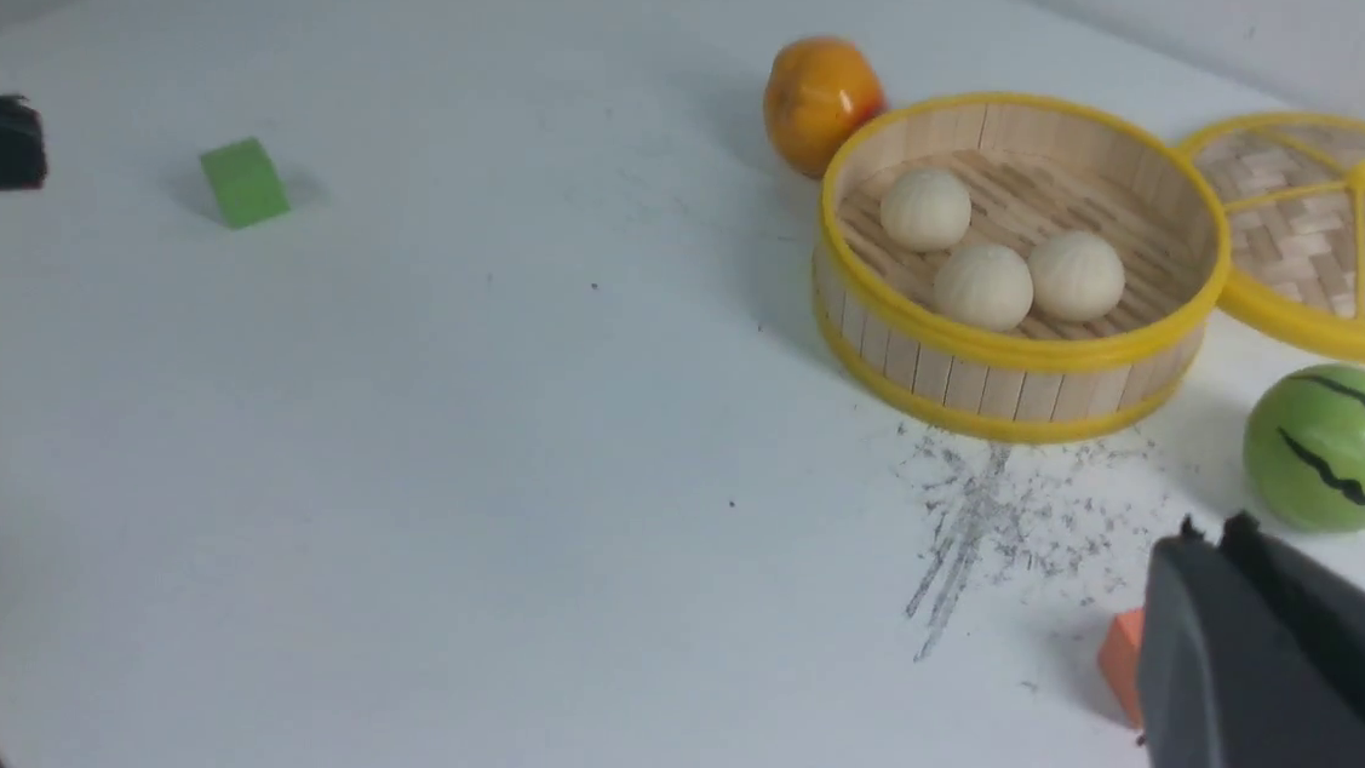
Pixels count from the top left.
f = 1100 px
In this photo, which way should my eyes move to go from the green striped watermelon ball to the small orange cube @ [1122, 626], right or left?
Left.
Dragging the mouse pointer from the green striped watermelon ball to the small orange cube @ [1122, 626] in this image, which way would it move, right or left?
Left.
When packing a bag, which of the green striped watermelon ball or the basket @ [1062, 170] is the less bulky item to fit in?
The green striped watermelon ball.
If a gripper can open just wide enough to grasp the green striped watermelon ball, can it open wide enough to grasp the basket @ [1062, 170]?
No.
